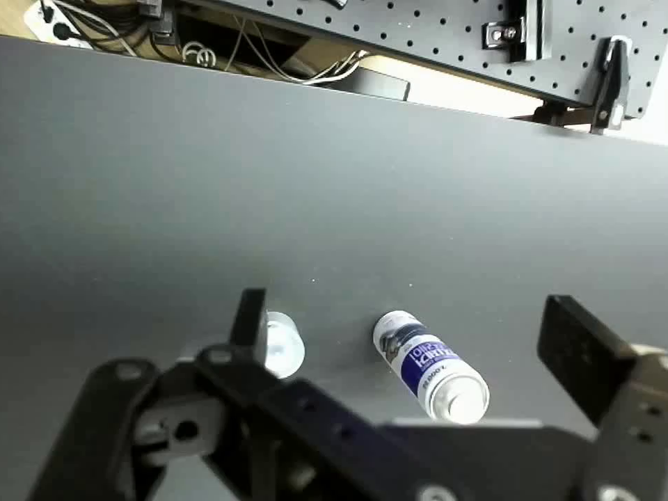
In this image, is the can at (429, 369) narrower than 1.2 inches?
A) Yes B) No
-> B
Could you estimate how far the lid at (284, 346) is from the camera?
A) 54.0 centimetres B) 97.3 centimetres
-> A
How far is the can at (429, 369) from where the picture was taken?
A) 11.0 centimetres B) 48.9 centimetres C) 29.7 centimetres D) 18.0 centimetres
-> B
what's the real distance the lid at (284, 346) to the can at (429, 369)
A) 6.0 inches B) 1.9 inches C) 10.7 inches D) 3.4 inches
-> A
